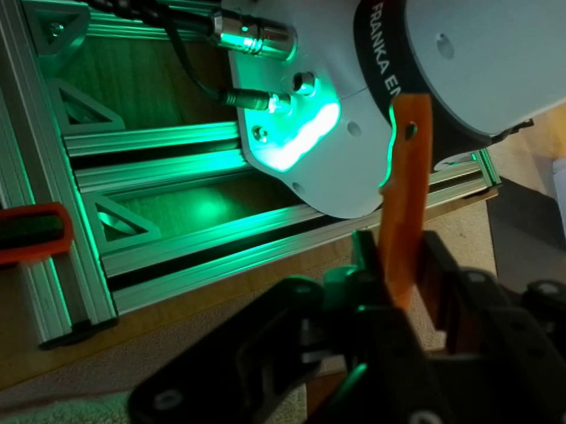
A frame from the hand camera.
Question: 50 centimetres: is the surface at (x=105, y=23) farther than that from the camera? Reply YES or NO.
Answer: NO

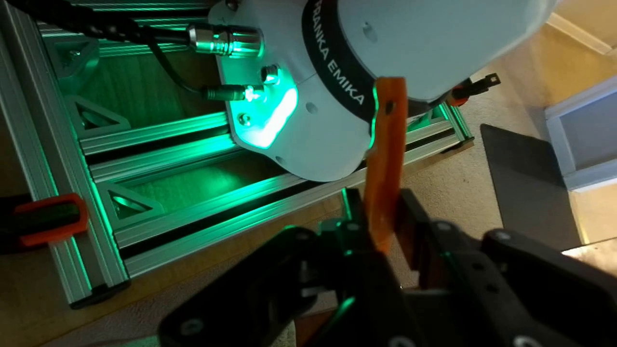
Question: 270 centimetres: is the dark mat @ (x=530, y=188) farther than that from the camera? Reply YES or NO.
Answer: NO

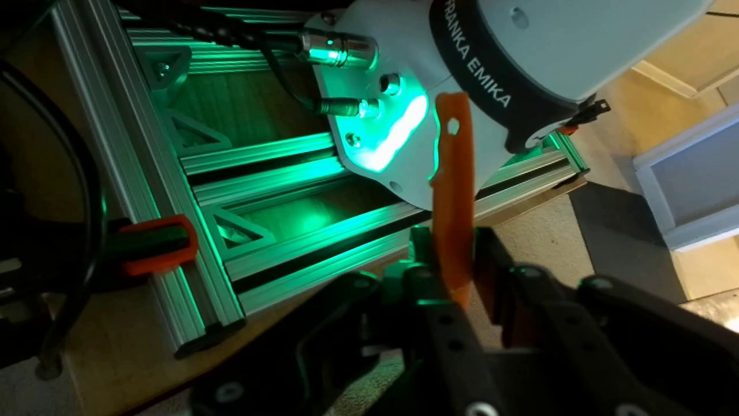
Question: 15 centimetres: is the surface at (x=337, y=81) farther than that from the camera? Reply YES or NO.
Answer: YES

